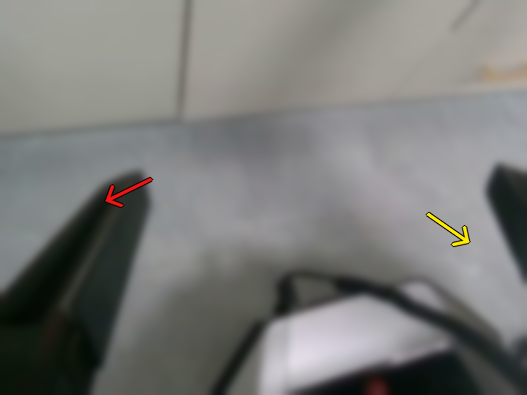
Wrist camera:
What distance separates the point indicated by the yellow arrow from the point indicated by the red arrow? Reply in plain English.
About 36.2 inches, straight-line.
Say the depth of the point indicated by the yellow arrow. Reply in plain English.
Roughly 36.3 inches.
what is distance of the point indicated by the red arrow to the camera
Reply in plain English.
Roughly 5.2 inches from the viewpoint.
